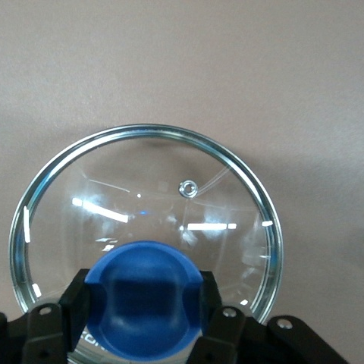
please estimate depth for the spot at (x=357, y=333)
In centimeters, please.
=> 25.9
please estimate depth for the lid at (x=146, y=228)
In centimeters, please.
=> 20.6
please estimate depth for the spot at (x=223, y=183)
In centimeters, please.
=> 20.6
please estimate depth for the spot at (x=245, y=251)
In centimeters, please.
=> 20.8
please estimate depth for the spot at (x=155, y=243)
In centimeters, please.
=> 13.6
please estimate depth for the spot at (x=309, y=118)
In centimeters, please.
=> 23.5
